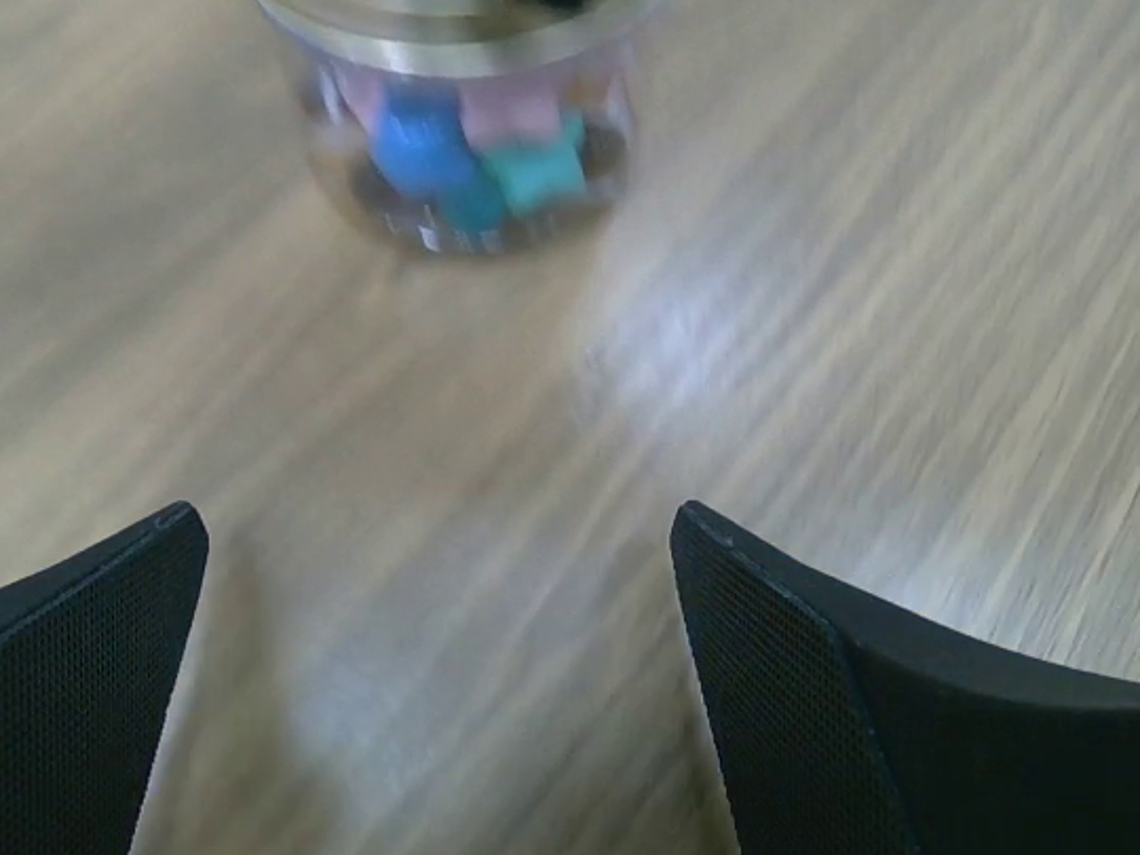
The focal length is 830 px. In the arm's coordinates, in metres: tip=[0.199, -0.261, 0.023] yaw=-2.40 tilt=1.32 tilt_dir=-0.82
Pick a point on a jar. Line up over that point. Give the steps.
Jar: pixel (467, 110)
Where the gripper would land: (441, 543)
Offset right in the image ≈ 0.008 m
Offset up in the image ≈ 0.069 m
Image right, in the arm's axes = (cos(yaw), sin(yaw)) = (cos(-2.40), sin(-2.40)) = (-0.737, -0.675)
Image up, in the arm's axes = (-sin(yaw), cos(yaw)) = (0.675, -0.737)
Move = offset right × image right + offset up × image up = 0.008 × (-0.737, -0.675) + 0.069 × (0.675, -0.737) = (0.041, -0.056) m
Goal = tip + move = (0.199, -0.261) + (0.041, -0.056) = (0.240, -0.317) m
Distance to move = √(0.041² + (-0.056)²) = 0.069 m
Already lined up (within 0.02 m)? 0.069 ≥ 0.02, so no
